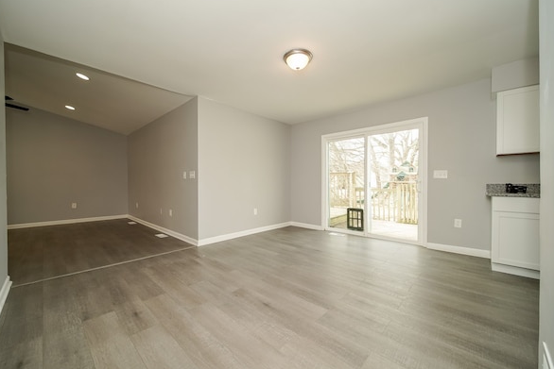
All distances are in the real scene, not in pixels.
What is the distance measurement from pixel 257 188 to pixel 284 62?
2.51m

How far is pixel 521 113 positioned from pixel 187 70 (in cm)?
398

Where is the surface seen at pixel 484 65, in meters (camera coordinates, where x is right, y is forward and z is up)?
(2.44, 2.55, 1.40)

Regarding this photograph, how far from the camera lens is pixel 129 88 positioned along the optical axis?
3488mm

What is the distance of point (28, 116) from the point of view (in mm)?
5165

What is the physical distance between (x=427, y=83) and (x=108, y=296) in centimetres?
448

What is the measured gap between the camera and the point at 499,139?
104 inches

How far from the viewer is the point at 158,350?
1.31 m

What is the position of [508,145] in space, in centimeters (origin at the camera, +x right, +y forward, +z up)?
(276, 258, 46)

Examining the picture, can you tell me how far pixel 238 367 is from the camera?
1180mm

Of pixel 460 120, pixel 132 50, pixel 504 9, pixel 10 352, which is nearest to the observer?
pixel 10 352

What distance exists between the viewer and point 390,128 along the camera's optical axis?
3697 millimetres

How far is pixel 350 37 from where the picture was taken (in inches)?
80.8

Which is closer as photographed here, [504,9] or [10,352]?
[10,352]

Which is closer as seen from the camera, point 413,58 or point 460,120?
point 413,58

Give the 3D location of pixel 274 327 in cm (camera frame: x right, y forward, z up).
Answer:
(-2, 152, -102)

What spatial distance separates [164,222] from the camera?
4443 mm

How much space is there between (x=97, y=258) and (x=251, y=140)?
3056 millimetres

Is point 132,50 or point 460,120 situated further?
point 460,120

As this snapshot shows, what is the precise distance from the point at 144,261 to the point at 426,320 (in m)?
3.09

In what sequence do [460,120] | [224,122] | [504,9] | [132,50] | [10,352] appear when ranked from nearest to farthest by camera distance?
1. [10,352]
2. [504,9]
3. [132,50]
4. [460,120]
5. [224,122]

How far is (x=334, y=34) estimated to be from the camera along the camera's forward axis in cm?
202

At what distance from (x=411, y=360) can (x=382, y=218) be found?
4241 millimetres
